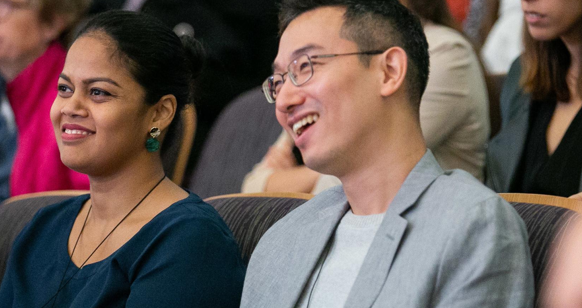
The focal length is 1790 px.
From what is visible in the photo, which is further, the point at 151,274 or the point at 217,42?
the point at 217,42

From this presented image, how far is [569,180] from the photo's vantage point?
4.49 m

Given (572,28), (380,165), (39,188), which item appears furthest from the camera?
(39,188)

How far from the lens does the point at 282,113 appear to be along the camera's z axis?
342cm

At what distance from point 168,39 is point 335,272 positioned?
995 mm

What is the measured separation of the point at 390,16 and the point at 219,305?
664 mm

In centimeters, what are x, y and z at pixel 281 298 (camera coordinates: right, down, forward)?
(-2, 27, 328)

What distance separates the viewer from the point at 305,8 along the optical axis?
3532 millimetres

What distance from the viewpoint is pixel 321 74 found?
3338 mm

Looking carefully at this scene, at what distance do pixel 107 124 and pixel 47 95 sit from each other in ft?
8.69

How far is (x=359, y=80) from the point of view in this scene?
10.9 ft

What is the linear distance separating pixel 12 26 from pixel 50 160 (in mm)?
787

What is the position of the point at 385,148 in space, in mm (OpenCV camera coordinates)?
(173, -10, 3280)

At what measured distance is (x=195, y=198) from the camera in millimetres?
3929

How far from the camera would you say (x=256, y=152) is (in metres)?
6.10

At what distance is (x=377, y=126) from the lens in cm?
328

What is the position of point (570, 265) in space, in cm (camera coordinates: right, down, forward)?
(25, 10, 158)

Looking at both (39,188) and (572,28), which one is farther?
(39,188)

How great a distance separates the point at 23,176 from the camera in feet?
20.3

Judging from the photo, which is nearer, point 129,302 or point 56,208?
point 129,302

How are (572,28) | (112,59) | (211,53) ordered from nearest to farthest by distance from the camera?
(112,59), (572,28), (211,53)

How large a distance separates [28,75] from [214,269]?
3.11 metres

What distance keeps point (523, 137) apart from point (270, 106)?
140 cm
